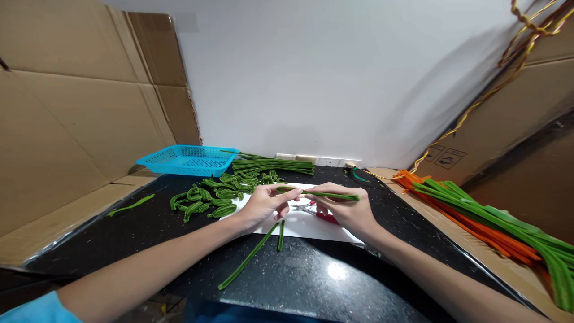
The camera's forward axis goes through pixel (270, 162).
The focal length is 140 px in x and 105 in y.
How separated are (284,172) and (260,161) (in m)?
0.105

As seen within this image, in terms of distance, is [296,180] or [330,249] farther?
[296,180]

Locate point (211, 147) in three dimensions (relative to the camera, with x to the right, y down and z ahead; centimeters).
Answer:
(-25.2, -8.2, 59.5)

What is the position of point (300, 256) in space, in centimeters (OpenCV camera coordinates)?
(5.2, 21.9, 24.3)

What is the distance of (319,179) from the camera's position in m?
0.490

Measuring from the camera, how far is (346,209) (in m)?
0.231

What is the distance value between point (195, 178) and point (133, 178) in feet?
0.626

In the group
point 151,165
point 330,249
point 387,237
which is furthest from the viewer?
point 151,165

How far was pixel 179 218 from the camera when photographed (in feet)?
1.014

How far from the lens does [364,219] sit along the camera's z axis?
22.4cm

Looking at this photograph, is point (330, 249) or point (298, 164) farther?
point (298, 164)

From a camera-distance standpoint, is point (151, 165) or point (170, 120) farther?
point (170, 120)

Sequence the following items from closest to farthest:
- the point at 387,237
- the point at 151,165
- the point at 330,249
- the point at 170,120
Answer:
the point at 387,237 < the point at 330,249 < the point at 151,165 < the point at 170,120

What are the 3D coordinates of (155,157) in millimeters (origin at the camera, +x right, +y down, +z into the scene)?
(-415, -22, 504)

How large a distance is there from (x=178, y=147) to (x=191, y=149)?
2.21 inches

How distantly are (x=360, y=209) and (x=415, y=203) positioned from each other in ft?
0.974

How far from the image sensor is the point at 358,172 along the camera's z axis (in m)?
0.542

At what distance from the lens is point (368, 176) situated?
521mm

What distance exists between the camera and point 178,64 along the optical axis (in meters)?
0.410

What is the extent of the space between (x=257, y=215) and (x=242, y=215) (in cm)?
2.4

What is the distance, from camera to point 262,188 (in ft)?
0.934

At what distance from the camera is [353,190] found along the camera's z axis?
243 millimetres

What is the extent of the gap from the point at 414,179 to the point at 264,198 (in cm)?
48.8
